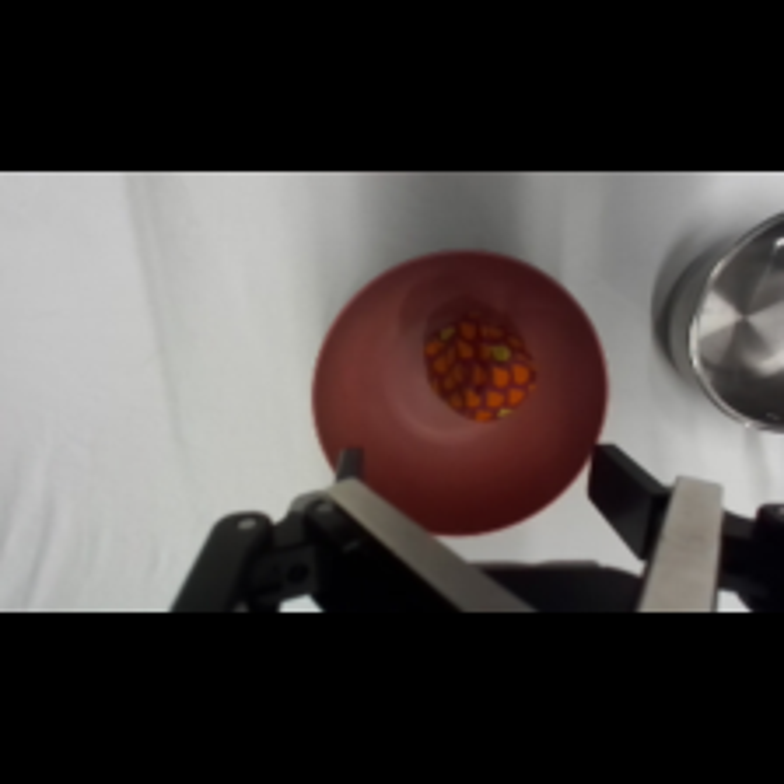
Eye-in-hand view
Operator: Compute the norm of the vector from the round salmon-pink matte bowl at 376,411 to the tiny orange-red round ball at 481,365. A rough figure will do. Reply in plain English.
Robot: The vector from the round salmon-pink matte bowl at 376,411 to the tiny orange-red round ball at 481,365 has a length of 8 cm.
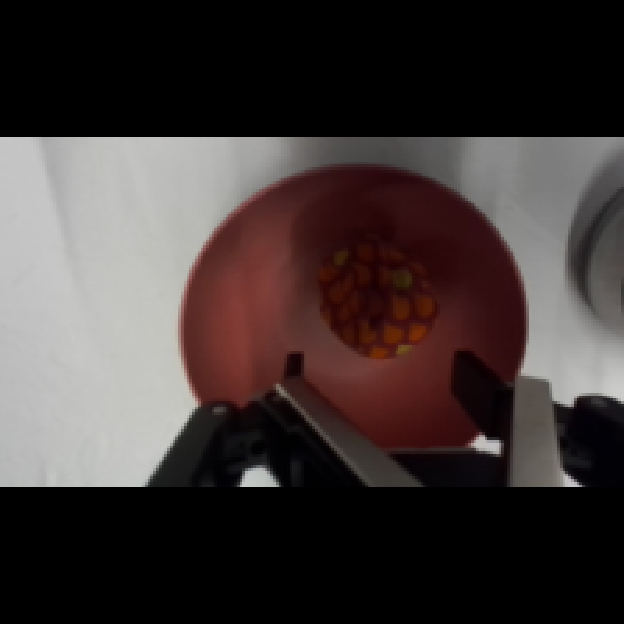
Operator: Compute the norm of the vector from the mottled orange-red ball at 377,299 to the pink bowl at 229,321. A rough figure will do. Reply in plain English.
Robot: The vector from the mottled orange-red ball at 377,299 to the pink bowl at 229,321 has a length of 9 cm.
